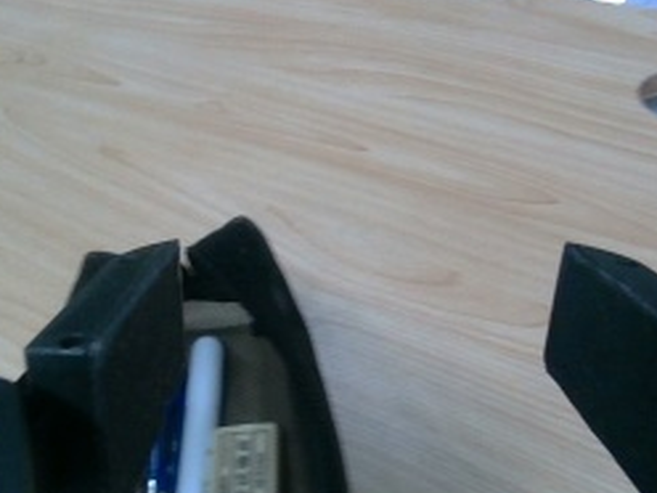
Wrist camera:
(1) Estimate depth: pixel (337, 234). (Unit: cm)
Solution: 27.2cm.
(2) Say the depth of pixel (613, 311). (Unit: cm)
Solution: 8.6cm.
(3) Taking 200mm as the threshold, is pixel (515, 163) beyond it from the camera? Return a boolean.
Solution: True
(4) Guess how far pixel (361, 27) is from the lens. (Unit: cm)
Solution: 38.6cm.
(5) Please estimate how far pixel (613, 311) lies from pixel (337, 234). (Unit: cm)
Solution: 19.0cm.
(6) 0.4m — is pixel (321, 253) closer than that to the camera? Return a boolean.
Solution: True
